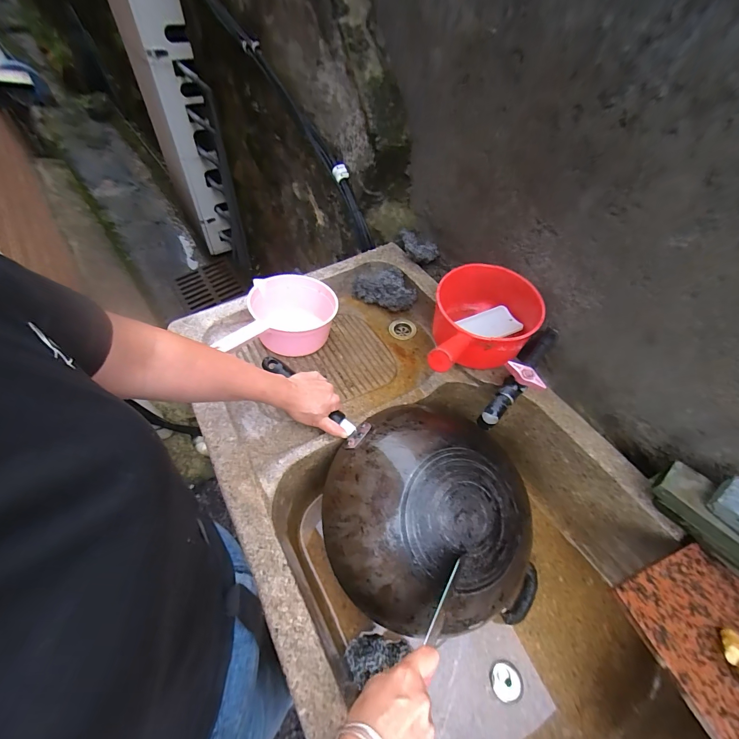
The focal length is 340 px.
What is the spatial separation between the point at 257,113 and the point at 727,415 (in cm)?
180.2

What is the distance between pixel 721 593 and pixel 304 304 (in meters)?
0.799

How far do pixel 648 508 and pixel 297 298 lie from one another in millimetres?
720

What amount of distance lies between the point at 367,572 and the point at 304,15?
4.588 feet

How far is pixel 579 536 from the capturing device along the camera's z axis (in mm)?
654

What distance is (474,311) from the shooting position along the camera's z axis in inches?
27.93

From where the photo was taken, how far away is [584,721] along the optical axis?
1.699ft

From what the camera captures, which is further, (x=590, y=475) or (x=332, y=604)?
(x=332, y=604)

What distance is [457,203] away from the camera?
0.760 metres

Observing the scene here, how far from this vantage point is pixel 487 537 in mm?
472

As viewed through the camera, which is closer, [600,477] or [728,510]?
[728,510]

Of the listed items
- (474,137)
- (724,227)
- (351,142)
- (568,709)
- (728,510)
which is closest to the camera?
(724,227)

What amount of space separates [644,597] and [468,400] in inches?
14.33

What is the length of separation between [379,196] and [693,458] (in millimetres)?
854

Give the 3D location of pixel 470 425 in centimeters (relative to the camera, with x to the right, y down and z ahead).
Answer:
(16.6, 9.2, 56.5)

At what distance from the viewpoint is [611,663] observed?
55.4 cm

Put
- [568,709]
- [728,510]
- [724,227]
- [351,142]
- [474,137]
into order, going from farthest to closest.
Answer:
1. [351,142]
2. [474,137]
3. [568,709]
4. [728,510]
5. [724,227]

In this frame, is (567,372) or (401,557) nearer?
(401,557)

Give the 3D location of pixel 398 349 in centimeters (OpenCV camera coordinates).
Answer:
(6.5, -4.5, 76.4)

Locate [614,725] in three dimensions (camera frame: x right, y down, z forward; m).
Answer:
(0.367, 0.533, 0.515)

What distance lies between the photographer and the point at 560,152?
47.1cm

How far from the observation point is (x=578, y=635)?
22.70 inches

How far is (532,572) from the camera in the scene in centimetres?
60.3
